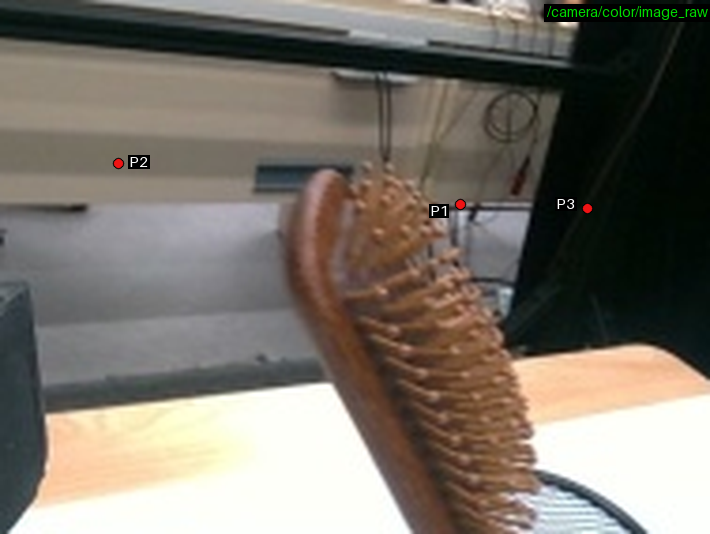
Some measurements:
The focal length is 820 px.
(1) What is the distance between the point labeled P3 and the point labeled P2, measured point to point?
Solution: 0.85 m.
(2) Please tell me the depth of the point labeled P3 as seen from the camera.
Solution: 1.51 m.
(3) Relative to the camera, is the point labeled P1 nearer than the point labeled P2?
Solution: No.
